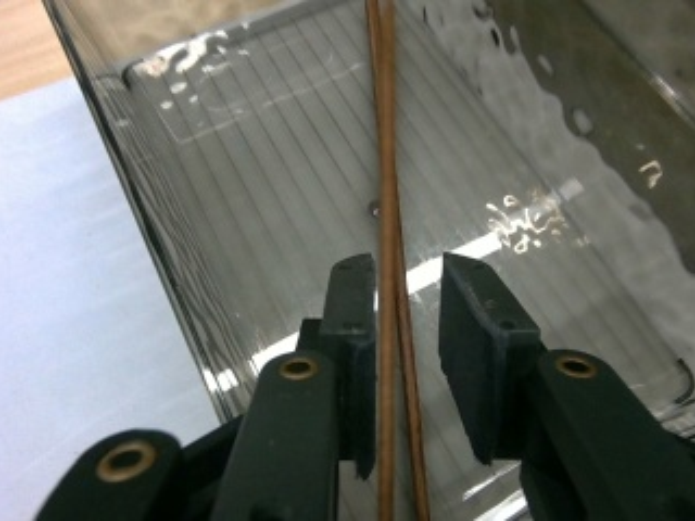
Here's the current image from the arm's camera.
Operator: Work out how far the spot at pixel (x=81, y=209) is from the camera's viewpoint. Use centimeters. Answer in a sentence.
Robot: In camera coordinates, the spot at pixel (x=81, y=209) has a depth of 21.0 centimeters.
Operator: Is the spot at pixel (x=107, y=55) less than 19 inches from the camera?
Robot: Yes
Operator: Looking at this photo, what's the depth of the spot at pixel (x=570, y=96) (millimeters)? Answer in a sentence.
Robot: The camera sees the spot at pixel (x=570, y=96) at a depth of 170 millimeters.
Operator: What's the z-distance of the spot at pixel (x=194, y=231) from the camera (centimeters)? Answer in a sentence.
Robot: The range from the camera to the spot at pixel (x=194, y=231) is 20.2 centimeters.
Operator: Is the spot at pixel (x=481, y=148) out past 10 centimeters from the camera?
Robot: Yes
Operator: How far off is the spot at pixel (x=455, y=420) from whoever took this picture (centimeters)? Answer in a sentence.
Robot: The camera sees the spot at pixel (x=455, y=420) at a depth of 17.4 centimeters.
